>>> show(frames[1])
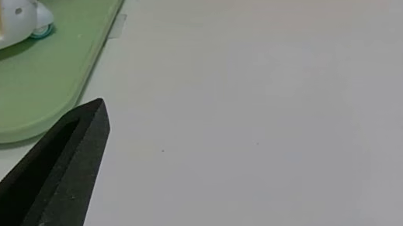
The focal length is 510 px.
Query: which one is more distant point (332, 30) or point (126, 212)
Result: point (332, 30)
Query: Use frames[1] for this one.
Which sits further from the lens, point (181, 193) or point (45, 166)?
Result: point (181, 193)
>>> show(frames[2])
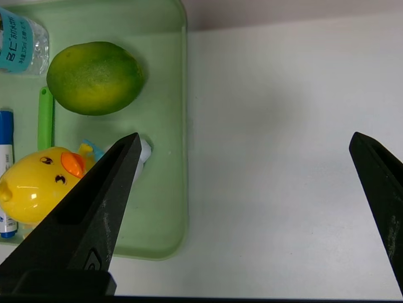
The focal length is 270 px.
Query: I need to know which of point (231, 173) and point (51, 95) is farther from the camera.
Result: point (51, 95)
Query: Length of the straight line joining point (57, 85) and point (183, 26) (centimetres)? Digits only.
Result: 13
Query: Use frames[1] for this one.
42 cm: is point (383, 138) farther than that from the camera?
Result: No.
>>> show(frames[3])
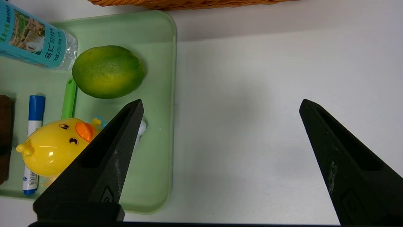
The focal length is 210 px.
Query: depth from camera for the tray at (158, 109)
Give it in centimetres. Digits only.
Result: 28
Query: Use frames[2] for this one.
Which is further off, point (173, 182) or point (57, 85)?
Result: point (173, 182)
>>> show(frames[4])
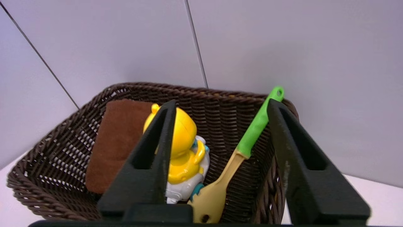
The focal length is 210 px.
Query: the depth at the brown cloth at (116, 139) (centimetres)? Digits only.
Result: 29
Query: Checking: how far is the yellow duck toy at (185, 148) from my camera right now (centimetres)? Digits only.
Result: 23
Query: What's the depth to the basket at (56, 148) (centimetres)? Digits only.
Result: 29
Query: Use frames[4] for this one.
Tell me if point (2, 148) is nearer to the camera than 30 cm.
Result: No.
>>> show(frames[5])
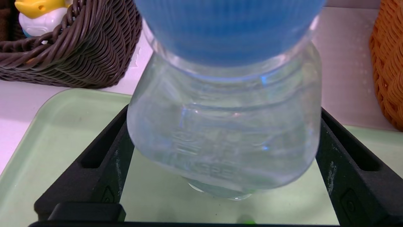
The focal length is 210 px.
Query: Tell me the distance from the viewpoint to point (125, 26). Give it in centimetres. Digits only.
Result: 21
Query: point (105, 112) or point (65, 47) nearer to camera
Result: point (65, 47)
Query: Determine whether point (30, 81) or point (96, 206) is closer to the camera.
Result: point (96, 206)
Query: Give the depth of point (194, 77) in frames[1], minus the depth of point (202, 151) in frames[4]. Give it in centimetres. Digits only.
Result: 5
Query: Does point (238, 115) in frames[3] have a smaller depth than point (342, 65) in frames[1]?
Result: Yes.
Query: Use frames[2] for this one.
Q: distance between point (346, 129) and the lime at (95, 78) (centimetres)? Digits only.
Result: 23
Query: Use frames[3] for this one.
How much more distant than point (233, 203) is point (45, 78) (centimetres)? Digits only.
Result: 8
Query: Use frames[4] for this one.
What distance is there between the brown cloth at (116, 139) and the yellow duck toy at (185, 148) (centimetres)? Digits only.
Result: 12
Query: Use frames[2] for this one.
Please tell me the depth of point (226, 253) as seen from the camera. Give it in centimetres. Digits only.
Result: 27
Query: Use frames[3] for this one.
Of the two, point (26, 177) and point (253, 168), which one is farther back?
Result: point (26, 177)
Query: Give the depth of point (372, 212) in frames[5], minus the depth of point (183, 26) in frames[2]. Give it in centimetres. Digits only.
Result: -21
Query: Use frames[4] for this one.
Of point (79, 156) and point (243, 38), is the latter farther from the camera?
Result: No.
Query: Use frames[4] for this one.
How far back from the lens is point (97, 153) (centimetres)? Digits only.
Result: 29
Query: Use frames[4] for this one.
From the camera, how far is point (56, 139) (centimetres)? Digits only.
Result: 29
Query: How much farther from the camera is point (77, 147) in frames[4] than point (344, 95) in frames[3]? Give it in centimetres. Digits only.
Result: 7
